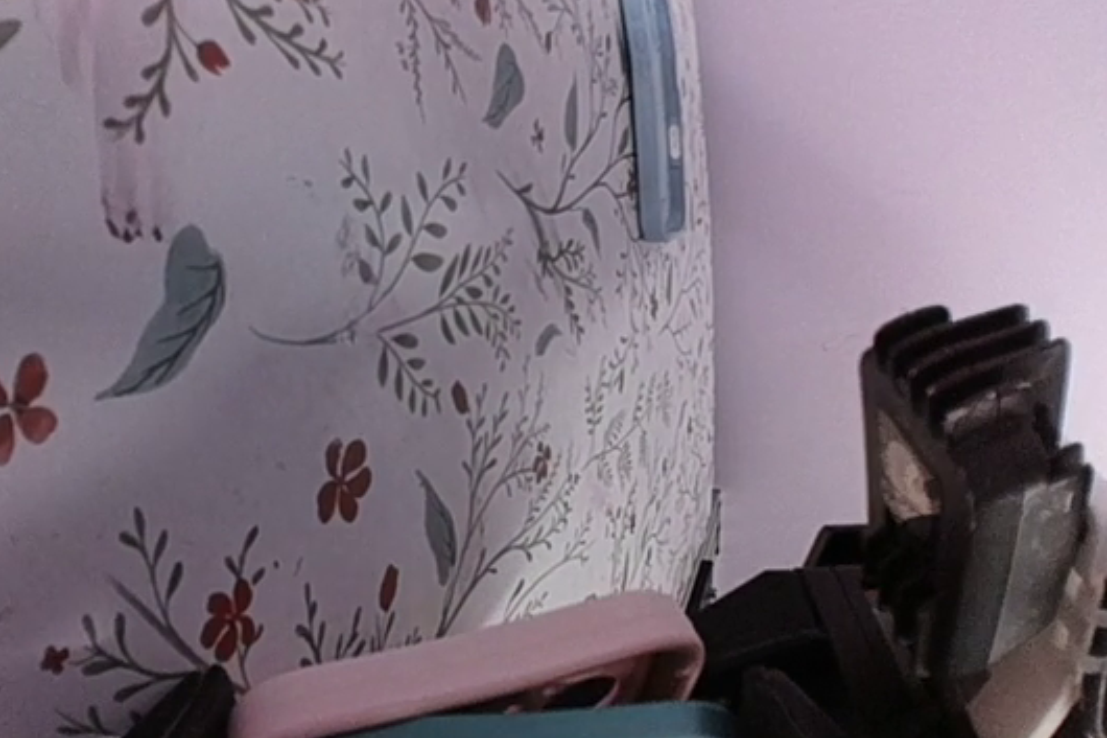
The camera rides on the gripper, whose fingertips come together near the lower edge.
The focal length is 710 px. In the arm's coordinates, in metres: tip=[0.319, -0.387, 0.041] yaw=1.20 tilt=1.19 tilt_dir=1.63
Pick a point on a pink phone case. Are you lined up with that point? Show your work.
Pink phone case: at (468, 672)
Where the gripper would land if it went straight down: (485, 716)
Offset right in the image ~ -0.009 m
Offset up in the image ~ 0.013 m
Image right, in the arm's axes = (cos(yaw), sin(yaw)) = (cos(1.20), sin(1.20)) = (0.362, 0.932)
Image up, in the arm's axes = (-sin(yaw), cos(yaw)) = (-0.932, 0.362)
Move = offset right * image right + offset up * image up = -0.009 * (0.362, 0.932) + 0.013 * (-0.932, 0.362) = (-0.015, -0.004) m
New position = tip + move = (0.319, -0.387) + (-0.015, -0.004) = (0.304, -0.391) m
Distance to move = sqrt((-0.015)**2 + (-0.004)**2) = 0.016 m
Lined up (within 0.02 m)? 0.016 < 0.02, so yes
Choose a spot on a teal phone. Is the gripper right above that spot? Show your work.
Teal phone: at (510, 732)
Where the gripper would land if it went straight down: (485, 716)
Offset right in the image ~ -0.014 m (measured in the arm's xy plane; from this camera angle, the point appears right of the landing spot)
Offset up in the image ~ 0.008 m (measured in the arm's xy plane; from this camera angle, the point appears below the landing spot)
Image right, in the arm's axes = (cos(yaw), sin(yaw)) = (cos(1.20), sin(1.20)) = (0.362, 0.932)
Image up, in the arm's axes = (-sin(yaw), cos(yaw)) = (-0.932, 0.362)
Move = offset right * image right + offset up * image up = -0.014 * (0.362, 0.932) + 0.008 * (-0.932, 0.362) = (-0.013, -0.010) m
New position = tip + move = (0.319, -0.387) + (-0.013, -0.010) = (0.306, -0.397) m
Distance to move = sqrt((-0.013)**2 + (-0.010)**2) = 0.016 m
Lined up (within 0.02 m)? 0.016 < 0.02, so yes
